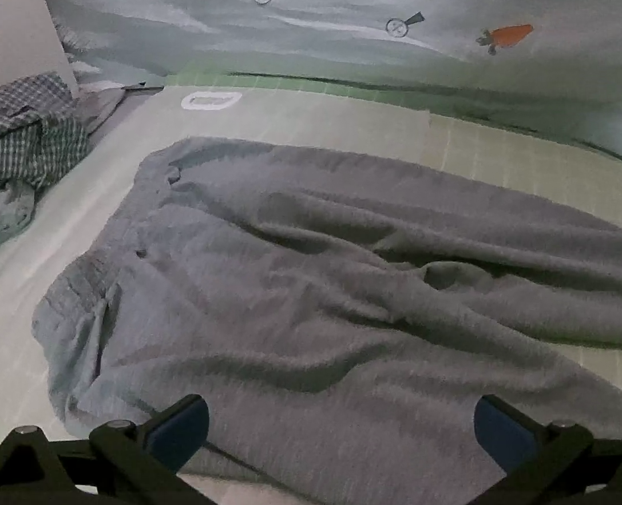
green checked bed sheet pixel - <542, 151>
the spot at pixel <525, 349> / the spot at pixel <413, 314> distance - 0.086 m
